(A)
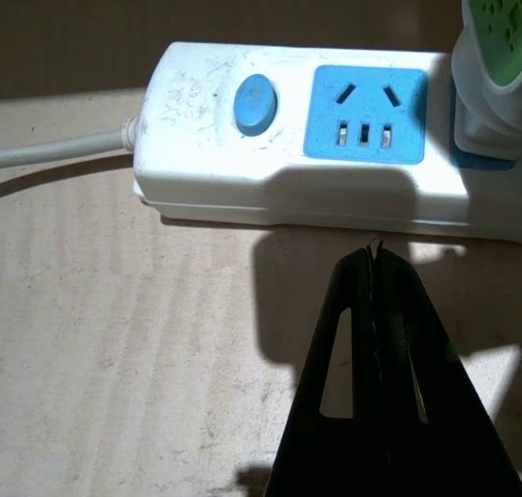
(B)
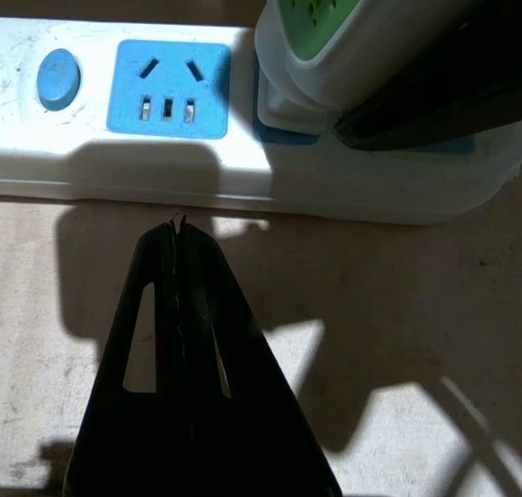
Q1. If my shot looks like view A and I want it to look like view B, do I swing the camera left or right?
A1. right

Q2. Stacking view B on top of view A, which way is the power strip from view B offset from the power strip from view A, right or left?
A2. left

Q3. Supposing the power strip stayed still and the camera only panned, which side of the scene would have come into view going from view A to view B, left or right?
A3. right

